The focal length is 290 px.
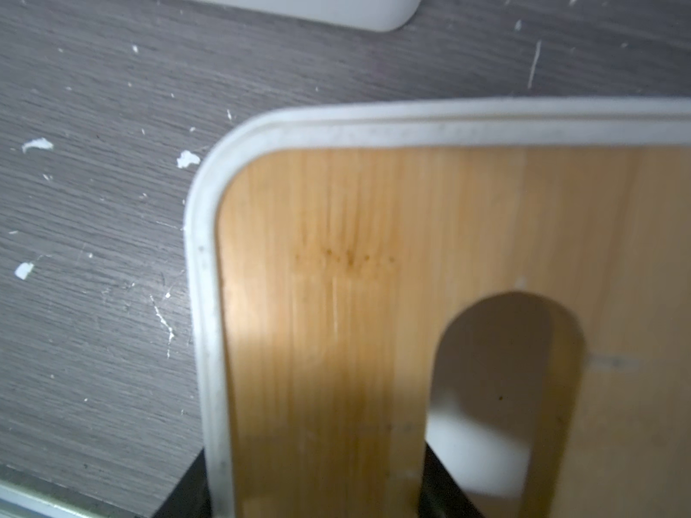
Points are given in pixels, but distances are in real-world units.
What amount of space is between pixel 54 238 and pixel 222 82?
0.372ft

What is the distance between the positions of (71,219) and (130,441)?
11.7 cm

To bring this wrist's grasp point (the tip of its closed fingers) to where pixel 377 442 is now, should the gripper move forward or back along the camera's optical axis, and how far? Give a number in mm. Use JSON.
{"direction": "back", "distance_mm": 41}

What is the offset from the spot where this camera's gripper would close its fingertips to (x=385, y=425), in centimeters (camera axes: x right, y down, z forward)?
(1.5, -2.4, -4.2)

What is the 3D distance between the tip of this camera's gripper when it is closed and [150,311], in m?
0.106

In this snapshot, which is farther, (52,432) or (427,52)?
(52,432)

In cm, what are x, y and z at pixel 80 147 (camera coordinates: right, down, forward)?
(-12.7, -5.0, 12.8)

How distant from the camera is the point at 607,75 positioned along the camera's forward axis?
12.5cm

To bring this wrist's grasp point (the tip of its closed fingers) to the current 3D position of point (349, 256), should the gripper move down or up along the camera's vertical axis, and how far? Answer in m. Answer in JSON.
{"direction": "up", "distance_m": 0.052}

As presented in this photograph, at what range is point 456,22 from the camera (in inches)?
4.76

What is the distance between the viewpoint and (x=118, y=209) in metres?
0.132

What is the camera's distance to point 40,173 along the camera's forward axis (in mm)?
129

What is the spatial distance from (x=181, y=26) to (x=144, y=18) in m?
0.017

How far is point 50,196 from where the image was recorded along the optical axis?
13.1 cm

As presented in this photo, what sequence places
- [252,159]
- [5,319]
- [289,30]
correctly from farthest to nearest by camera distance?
[5,319]
[289,30]
[252,159]

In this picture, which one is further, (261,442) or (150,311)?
(150,311)

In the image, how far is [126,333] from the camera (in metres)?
0.142

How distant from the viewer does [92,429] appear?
0.497 ft

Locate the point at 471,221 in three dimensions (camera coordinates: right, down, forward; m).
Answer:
(0.021, -0.006, 0.051)

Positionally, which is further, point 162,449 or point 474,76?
point 162,449

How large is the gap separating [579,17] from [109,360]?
258mm

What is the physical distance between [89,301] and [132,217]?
5.0 centimetres

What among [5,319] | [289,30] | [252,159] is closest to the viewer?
[252,159]

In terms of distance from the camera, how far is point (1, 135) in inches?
4.97

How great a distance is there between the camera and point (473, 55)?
12.3cm

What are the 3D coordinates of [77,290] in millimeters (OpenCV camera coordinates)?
(-140, 15, 139)

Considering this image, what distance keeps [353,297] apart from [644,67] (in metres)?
0.155
